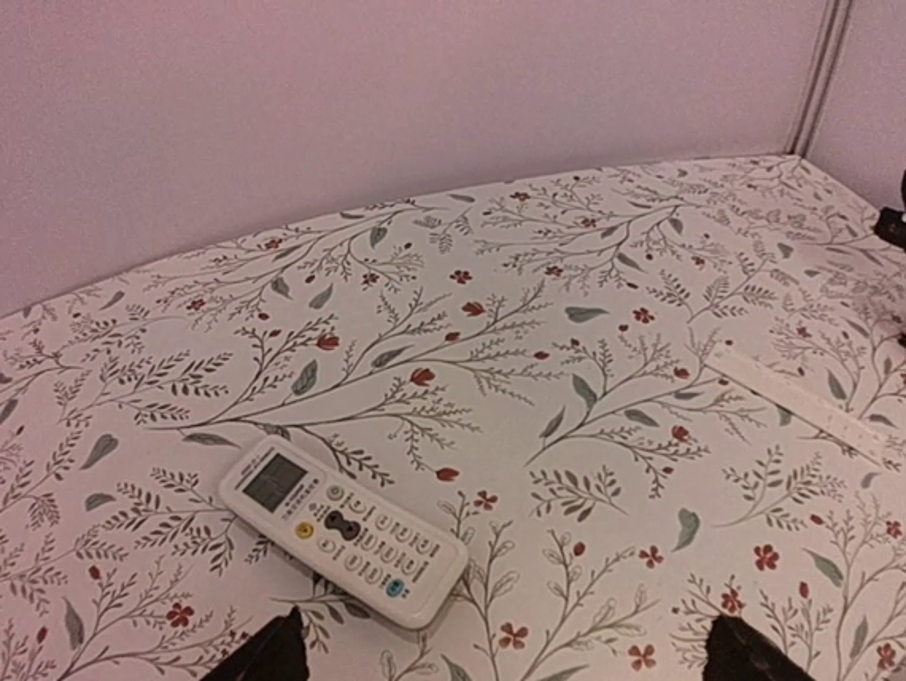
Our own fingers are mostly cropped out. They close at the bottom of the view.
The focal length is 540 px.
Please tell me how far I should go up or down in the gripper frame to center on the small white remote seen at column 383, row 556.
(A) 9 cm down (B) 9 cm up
(A)
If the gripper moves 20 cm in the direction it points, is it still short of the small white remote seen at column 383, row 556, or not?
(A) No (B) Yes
(A)
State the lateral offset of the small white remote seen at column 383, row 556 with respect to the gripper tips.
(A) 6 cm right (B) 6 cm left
(B)
